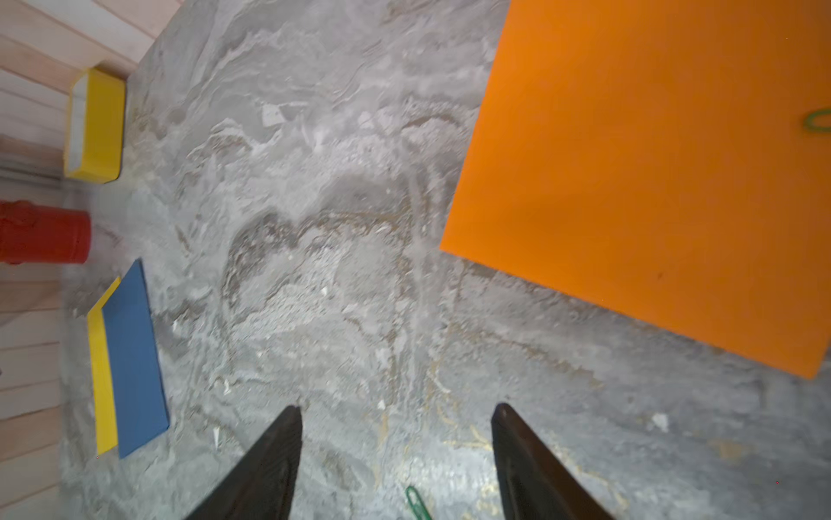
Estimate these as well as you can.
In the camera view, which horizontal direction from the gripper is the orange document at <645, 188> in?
right
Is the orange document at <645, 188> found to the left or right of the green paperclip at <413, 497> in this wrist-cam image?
right
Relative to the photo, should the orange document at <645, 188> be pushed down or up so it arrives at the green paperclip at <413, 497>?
down
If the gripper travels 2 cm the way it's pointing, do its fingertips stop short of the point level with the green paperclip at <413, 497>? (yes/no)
yes
